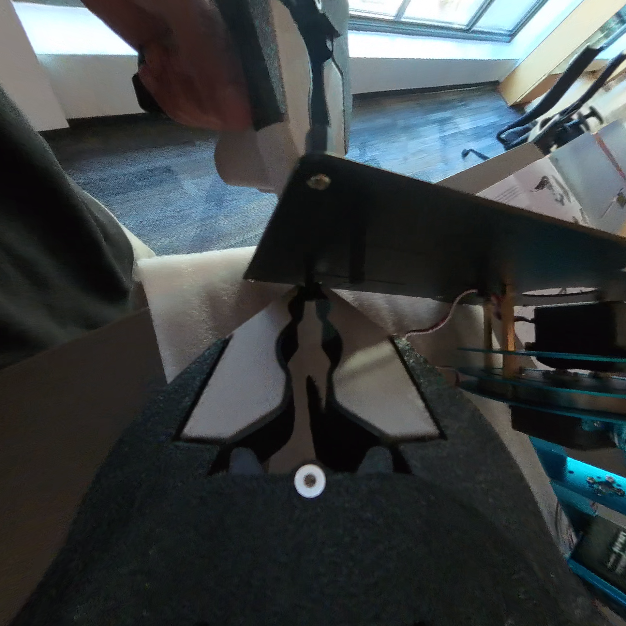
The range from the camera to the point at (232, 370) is 8.1 cm.
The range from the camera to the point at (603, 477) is 18.6 cm.
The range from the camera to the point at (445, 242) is 9.7 cm.
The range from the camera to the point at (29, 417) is 11.4 cm.
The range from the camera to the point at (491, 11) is 260.6 cm.
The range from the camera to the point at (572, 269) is 12.4 cm.
